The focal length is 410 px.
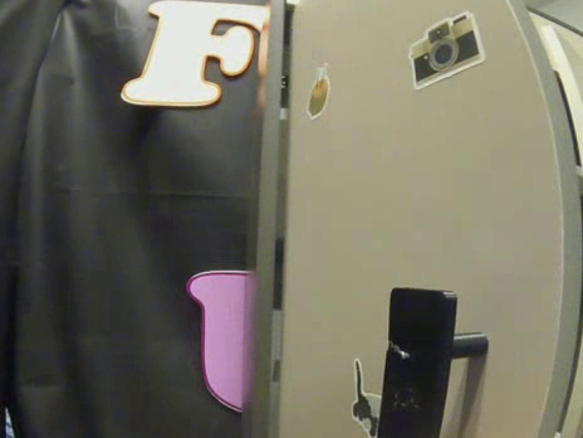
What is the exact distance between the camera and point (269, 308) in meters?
0.321

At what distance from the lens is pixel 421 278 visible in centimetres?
18.0

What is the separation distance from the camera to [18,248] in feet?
1.777

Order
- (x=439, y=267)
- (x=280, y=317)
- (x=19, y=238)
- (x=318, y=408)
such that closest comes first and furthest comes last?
1. (x=439, y=267)
2. (x=318, y=408)
3. (x=280, y=317)
4. (x=19, y=238)

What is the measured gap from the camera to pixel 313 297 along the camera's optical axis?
277 millimetres

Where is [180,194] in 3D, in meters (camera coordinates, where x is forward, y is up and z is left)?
(0.667, 0.052, 0.187)

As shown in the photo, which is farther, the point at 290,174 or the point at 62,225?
the point at 62,225

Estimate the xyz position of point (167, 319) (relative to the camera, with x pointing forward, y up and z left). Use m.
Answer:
(0.634, -0.186, 0.210)

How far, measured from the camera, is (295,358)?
0.955 feet

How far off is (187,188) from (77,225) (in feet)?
0.663

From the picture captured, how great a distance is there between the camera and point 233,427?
0.623 metres

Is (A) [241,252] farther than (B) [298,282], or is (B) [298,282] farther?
(A) [241,252]

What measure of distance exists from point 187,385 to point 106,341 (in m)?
0.168

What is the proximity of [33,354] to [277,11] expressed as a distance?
648 millimetres

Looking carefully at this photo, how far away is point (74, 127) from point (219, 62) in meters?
0.291

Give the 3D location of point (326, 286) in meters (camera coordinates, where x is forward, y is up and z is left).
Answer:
(0.265, -0.051, -0.023)

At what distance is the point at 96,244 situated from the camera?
0.618 meters

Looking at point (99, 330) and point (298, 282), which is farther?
point (99, 330)

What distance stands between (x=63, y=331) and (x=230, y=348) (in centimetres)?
29.0

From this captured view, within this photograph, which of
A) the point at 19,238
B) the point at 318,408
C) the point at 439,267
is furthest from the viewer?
the point at 19,238

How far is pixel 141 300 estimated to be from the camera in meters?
0.627

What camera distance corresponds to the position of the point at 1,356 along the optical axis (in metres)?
0.466

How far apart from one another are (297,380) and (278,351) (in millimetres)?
39
